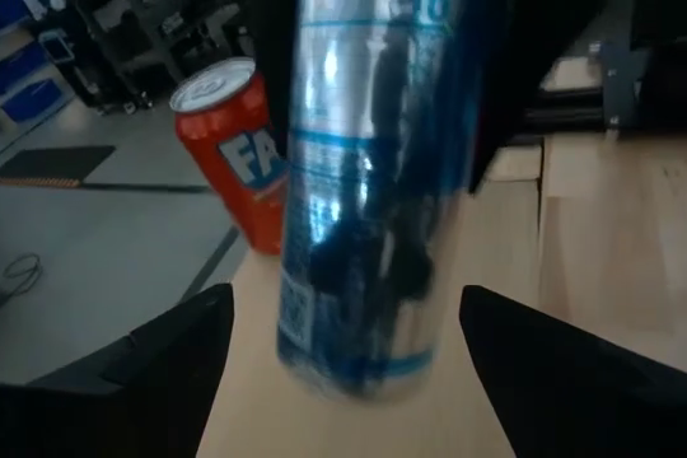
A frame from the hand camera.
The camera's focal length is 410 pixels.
In the wrist camera frame, the gripper points at the orange can at column 218, row 102 by going up.
Depth aside, aligning with the silver-and-blue beverage can at column 391, row 56 needs a move of 0.6cm right and 6.1cm up.
Measured sideways from the fingers, the position of the orange can at column 218, row 102 is 6.2cm left.
